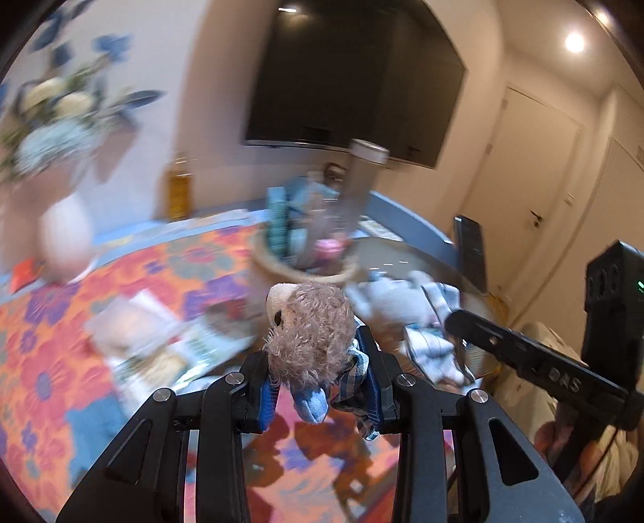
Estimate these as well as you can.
nearer to lens (the point at (497,303) / the point at (496,335)) ... The point at (496,335).
the point at (224,156) minus the point at (195,143) depth ... 0.061 metres.
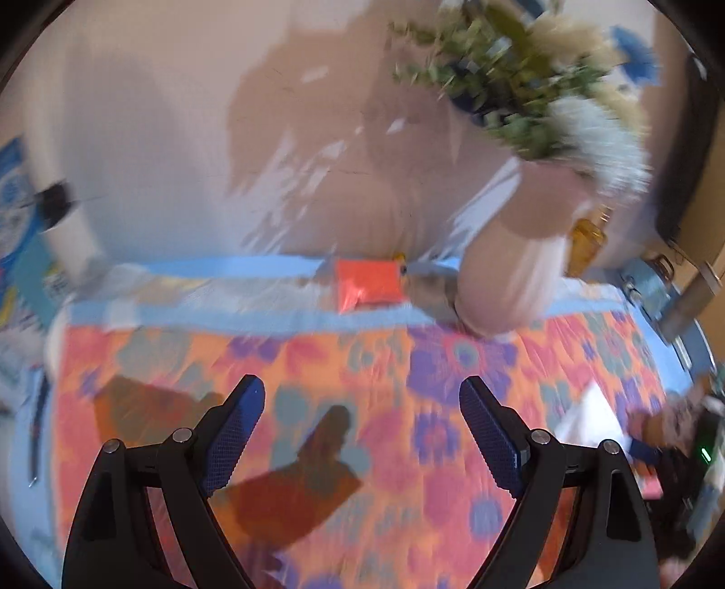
nearer to lens (the point at (530,227) / the point at (380,247)) ... The point at (530,227).
the point at (256,316) minus the point at (262,441) depth ... 0.059 metres.
